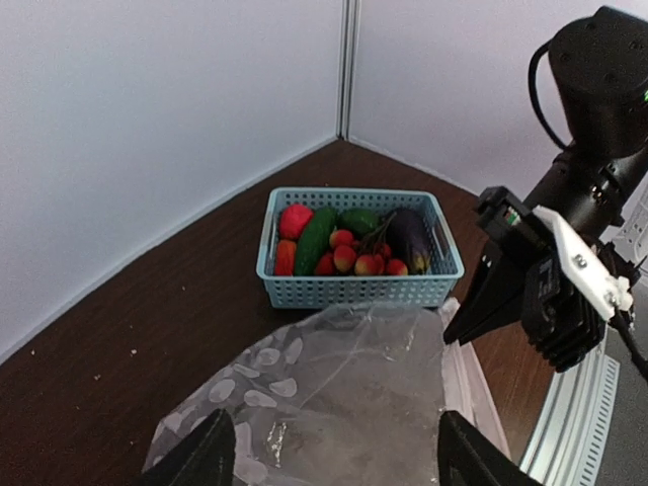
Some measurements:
sideways move to the green cucumber at (314, 240): Left 3cm
fingers to the green cucumber at (314, 240) forward along the tool axis: 42cm
